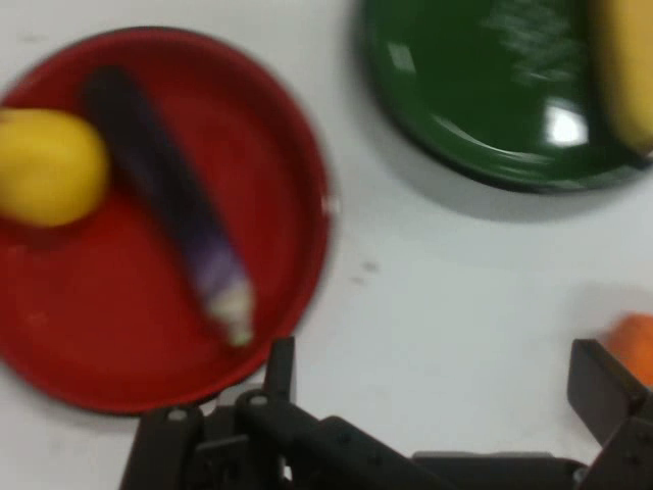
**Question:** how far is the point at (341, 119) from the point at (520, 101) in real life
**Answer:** around 11cm

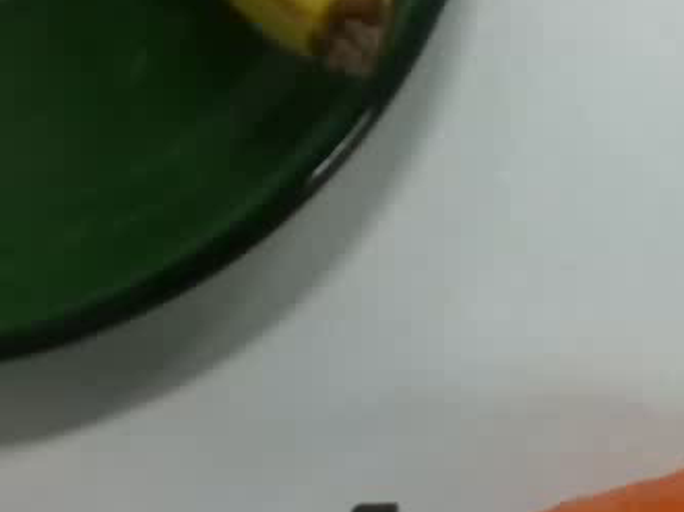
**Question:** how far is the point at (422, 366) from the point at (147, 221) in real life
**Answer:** around 6cm

